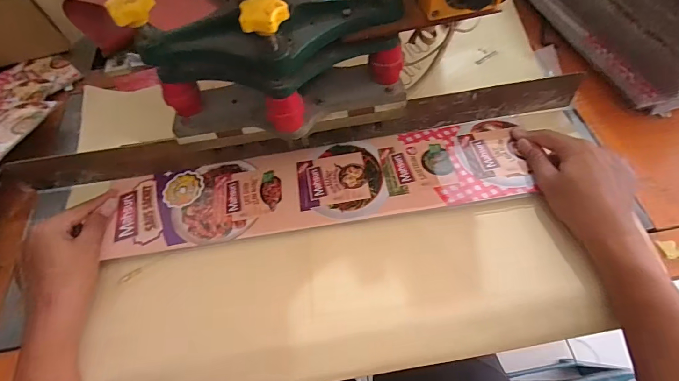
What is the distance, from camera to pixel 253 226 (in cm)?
43.3

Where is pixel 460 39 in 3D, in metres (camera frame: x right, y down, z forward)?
(0.184, -0.228, 0.548)

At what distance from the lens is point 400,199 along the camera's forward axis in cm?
43.5

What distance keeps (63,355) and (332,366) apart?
0.27 meters

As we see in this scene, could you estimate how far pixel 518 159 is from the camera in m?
0.45

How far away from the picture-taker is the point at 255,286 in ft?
1.32

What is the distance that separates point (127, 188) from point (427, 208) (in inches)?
15.45

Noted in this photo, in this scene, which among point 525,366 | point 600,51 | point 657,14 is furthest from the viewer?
point 525,366

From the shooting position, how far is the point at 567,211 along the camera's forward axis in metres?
0.39

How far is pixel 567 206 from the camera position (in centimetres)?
39.2

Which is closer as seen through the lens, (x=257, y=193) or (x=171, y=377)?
(x=171, y=377)

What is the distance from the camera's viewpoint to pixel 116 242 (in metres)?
0.44

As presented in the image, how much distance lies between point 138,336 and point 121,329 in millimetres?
20

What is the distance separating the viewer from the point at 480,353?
36.9 cm

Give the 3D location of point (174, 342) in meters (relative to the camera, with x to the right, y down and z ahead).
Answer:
(-0.175, 0.162, 0.384)

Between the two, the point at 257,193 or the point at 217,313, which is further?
the point at 257,193

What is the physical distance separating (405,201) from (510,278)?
14.1 centimetres

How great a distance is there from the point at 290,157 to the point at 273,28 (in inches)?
9.06

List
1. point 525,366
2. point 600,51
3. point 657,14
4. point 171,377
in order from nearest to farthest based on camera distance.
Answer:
point 171,377
point 657,14
point 600,51
point 525,366

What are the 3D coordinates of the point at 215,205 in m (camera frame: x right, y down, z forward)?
(-0.156, 0.019, 0.456)

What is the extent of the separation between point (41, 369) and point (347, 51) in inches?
16.70

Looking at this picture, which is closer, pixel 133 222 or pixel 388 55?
pixel 388 55

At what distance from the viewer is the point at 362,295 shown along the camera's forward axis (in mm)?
400
